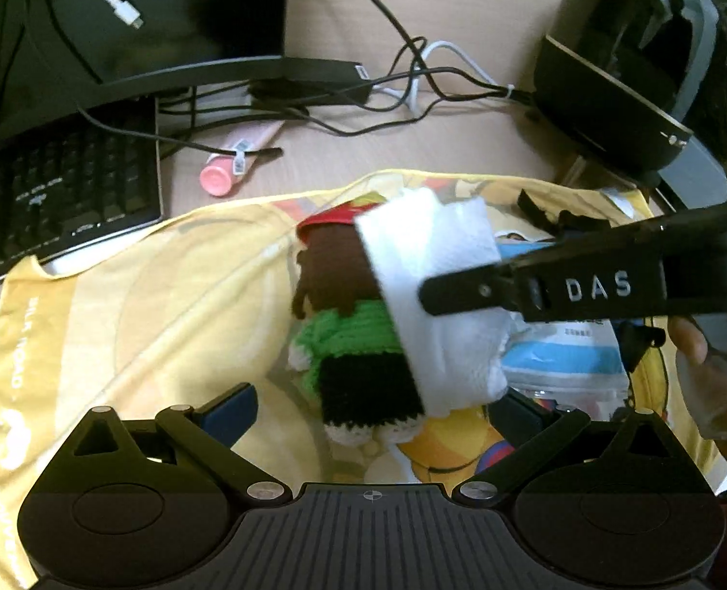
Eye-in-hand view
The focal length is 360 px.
Find the distance between the spot at pixel (399, 40) and the camera. Report lengths in cm.
About 35.8 cm.
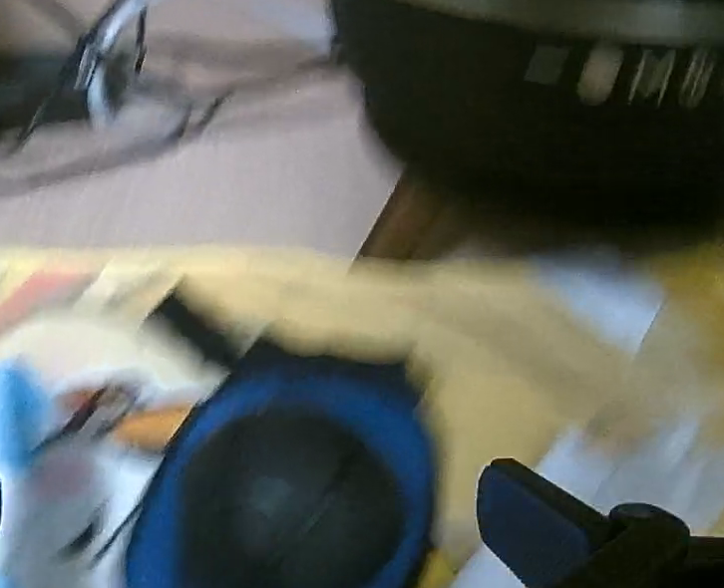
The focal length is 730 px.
Find the distance between the spot at pixel (516, 487) and the camera. Report lengths in cm.
About 11.9 cm.
